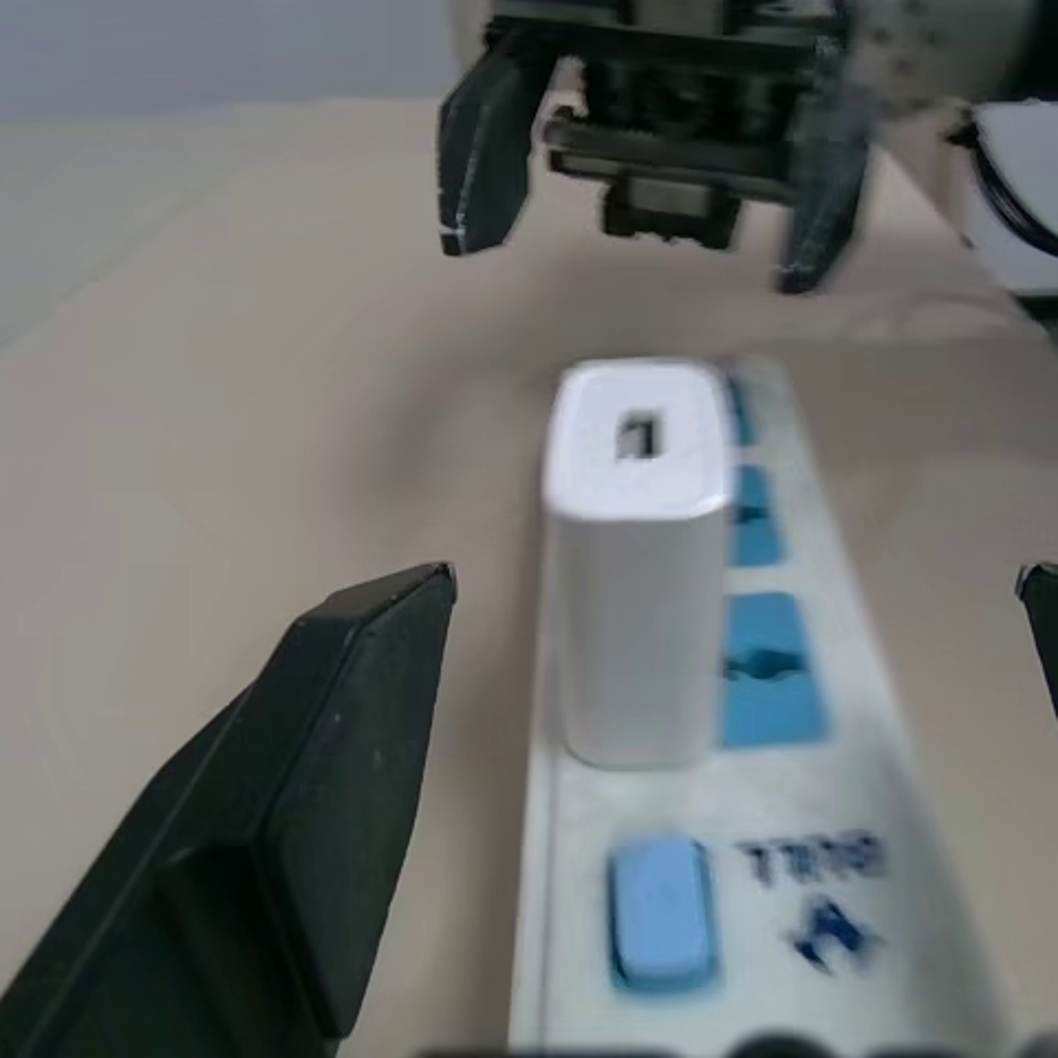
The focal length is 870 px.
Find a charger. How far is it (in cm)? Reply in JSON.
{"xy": [638, 563], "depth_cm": 11.5}
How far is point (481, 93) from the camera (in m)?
0.19
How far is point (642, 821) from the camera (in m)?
0.13
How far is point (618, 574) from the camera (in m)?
0.12
